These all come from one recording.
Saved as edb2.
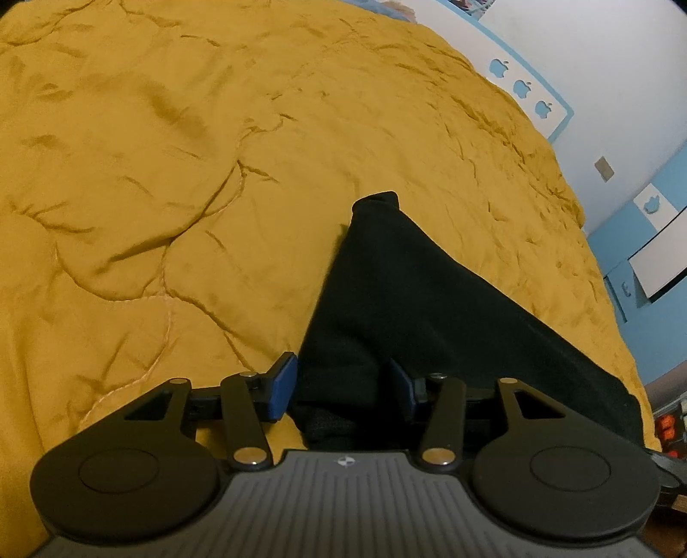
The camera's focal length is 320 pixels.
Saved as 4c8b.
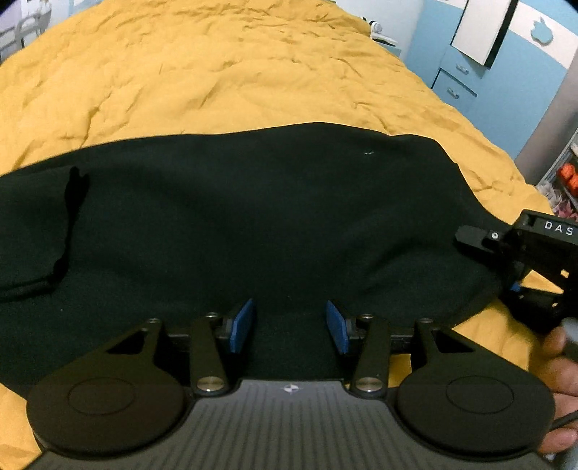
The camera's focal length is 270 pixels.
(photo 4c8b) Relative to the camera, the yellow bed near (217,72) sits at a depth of 0.31m.
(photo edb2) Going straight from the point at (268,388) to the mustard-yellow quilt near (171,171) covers 0.15m.
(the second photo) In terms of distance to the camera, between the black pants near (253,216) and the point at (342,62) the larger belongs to the point at (342,62).
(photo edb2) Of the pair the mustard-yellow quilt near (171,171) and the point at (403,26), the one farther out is the point at (403,26).
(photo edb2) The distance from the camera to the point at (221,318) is 0.15m.
